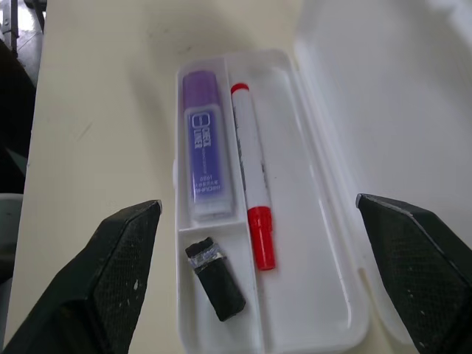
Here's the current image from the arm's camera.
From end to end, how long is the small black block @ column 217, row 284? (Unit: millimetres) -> about 42 millimeters
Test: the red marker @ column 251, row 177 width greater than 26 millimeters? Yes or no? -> no
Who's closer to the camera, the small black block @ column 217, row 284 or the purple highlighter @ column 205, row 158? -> the small black block
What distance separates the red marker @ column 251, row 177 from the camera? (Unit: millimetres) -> about 184 millimeters
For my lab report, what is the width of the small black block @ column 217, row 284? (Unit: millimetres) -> about 17 millimeters
